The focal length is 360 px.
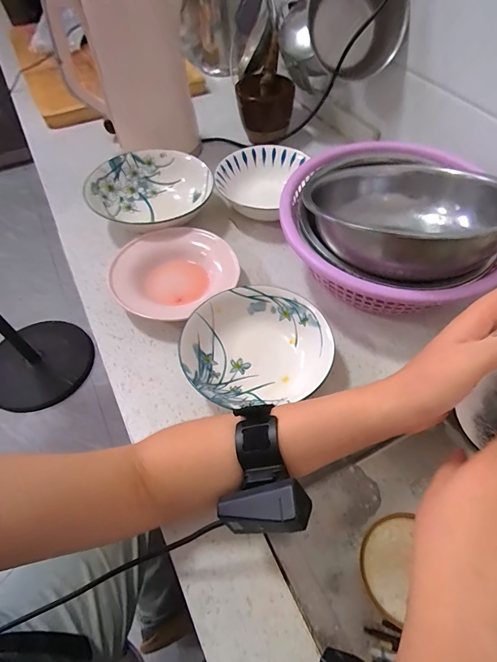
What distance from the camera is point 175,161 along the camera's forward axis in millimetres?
644

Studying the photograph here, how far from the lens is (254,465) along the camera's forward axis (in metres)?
0.283

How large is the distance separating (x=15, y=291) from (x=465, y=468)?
1.747 metres

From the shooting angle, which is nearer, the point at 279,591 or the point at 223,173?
the point at 279,591

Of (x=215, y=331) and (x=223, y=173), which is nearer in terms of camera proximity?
(x=215, y=331)

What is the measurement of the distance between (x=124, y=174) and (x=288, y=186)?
0.303 meters

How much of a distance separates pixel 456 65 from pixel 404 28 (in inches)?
3.96

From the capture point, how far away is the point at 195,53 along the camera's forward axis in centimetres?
99.9

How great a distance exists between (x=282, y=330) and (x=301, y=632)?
0.314 metres

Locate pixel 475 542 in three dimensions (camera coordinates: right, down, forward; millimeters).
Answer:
(140, 130, 203)

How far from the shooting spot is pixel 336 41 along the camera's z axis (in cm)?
66.5

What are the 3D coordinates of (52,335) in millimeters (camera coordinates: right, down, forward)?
(-715, 24, 1356)

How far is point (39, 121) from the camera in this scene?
849mm

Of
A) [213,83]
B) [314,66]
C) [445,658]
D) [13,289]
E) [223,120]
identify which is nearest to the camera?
[445,658]

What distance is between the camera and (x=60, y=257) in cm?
167.2

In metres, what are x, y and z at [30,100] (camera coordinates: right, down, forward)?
(-0.524, -0.553, 0.942)

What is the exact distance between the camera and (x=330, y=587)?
17.99 inches

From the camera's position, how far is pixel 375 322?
0.480 metres

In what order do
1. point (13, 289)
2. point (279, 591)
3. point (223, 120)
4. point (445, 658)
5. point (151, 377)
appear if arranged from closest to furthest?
point (445, 658)
point (279, 591)
point (151, 377)
point (223, 120)
point (13, 289)

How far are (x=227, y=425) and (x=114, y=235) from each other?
0.403m

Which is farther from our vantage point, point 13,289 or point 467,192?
point 13,289

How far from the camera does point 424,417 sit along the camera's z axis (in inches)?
9.82

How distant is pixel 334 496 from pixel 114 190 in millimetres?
611
